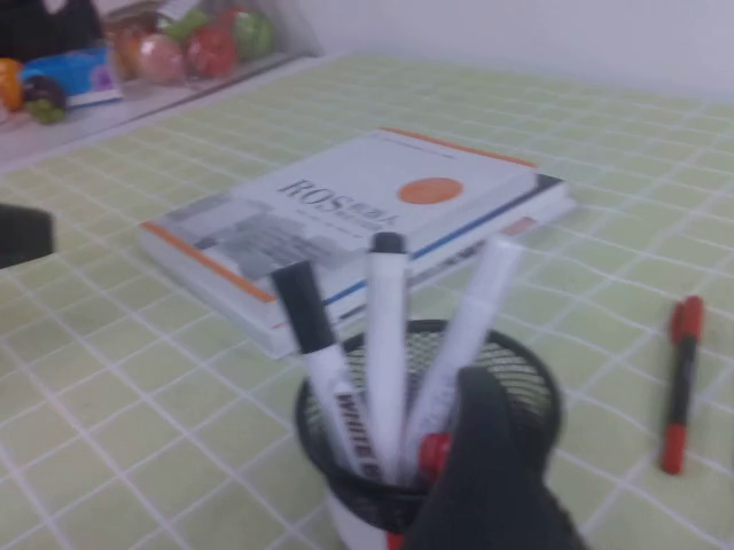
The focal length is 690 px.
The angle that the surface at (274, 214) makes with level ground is 1°.
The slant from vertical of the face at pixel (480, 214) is 15°.
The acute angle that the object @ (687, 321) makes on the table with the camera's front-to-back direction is 30°.
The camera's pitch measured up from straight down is 60°.
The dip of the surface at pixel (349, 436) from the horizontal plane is 60°.
